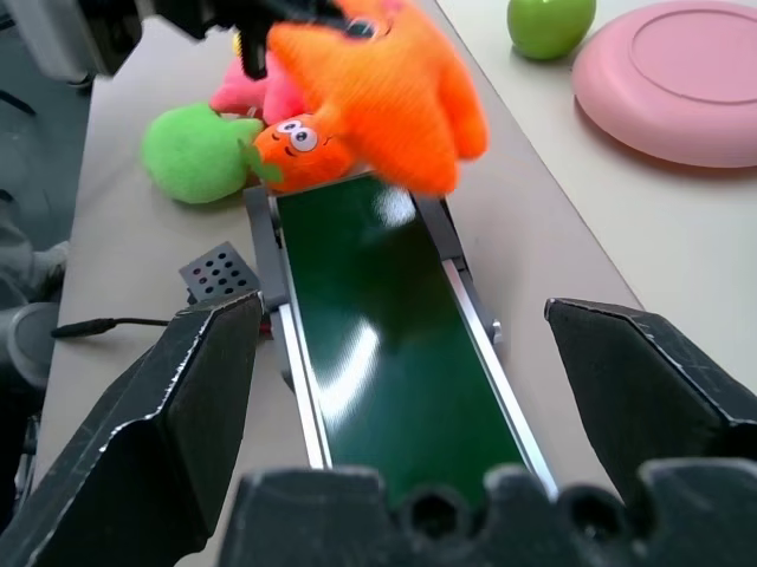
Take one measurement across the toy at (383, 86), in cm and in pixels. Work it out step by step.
Real size: about 7.8 cm
Endpoints: (349, 26), (446, 193)
Apparent size = sqrt((446 - 349)^2 + (193 - 26)^2) = 193 px
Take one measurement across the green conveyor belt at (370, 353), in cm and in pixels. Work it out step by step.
Real size: about 7.6 cm
Endpoints: (315, 377), (460, 317)
Apparent size = sqrt((460 - 315)^2 + (377 - 317)^2) = 157 px
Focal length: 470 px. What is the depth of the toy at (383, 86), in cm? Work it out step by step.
Depth = focal length * real size / apparent size = 470 * 7.8 / 193 = 19.0 cm
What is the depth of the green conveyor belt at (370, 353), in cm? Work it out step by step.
Depth = focal length * real size / apparent size = 470 * 7.6 / 157 = 22.8 cm
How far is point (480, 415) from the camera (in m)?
0.203
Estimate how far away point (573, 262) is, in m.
0.311
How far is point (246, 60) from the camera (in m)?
0.238
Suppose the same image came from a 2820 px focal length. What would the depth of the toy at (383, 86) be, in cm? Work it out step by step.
Depth = focal length * real size / apparent size = 2820 * 7.8 / 193 = 114.0 cm
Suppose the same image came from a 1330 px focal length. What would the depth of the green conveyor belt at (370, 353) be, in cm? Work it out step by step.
Depth = focal length * real size / apparent size = 1330 * 7.6 / 157 = 64.4 cm
